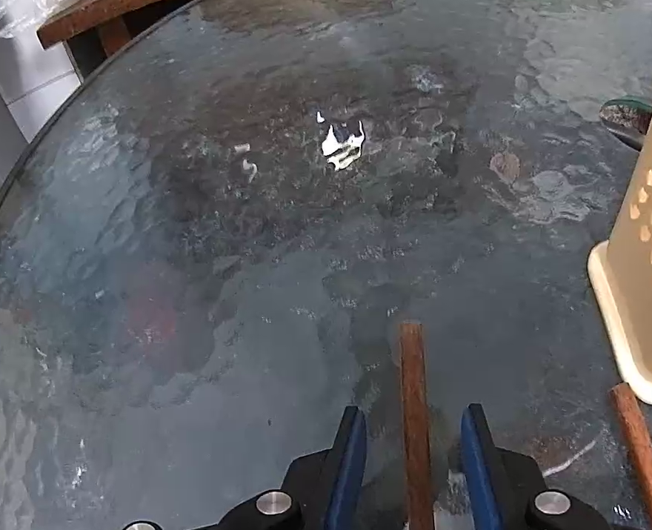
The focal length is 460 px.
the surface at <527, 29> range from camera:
25.9 centimeters.
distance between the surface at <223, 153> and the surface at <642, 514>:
22.7 centimeters.
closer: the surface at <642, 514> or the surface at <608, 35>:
The surface at <642, 514>.
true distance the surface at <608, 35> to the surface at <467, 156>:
19.0 centimeters.
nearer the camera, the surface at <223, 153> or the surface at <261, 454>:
The surface at <261, 454>.
